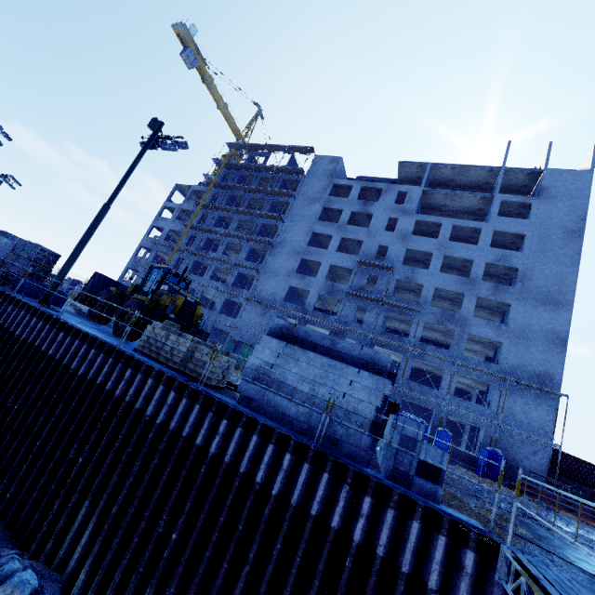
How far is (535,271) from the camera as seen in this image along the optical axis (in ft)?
95.7

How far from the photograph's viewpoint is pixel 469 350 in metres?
35.2

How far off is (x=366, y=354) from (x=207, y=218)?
42782mm

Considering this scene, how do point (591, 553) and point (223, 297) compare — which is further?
point (223, 297)

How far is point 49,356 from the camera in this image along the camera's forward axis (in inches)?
439

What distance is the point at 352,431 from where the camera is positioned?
302 inches

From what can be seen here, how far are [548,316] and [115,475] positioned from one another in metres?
34.2

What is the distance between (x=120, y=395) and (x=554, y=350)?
1298 inches

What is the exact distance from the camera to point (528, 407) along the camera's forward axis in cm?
2530

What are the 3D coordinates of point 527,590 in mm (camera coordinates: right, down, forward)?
(3420, 4360, 4422)

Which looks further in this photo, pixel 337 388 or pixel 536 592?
pixel 337 388

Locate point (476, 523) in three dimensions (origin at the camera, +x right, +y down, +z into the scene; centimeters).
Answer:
(374, 473, 622)

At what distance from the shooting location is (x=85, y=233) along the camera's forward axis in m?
14.6

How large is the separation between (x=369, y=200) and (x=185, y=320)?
3556 cm

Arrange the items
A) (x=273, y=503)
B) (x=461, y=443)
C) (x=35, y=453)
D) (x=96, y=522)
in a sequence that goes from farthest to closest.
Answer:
1. (x=461, y=443)
2. (x=35, y=453)
3. (x=96, y=522)
4. (x=273, y=503)

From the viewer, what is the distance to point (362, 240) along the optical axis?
119 ft

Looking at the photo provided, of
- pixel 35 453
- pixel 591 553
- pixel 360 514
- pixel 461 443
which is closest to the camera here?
pixel 591 553

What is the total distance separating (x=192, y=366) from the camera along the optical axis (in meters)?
10.3

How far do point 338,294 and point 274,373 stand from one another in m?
26.4

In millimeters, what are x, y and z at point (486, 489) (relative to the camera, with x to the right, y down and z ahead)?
(10175, 10325, 16000)

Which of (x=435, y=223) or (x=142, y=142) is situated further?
(x=435, y=223)

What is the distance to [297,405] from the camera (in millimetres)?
8328

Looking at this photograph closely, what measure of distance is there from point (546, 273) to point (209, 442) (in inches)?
1343
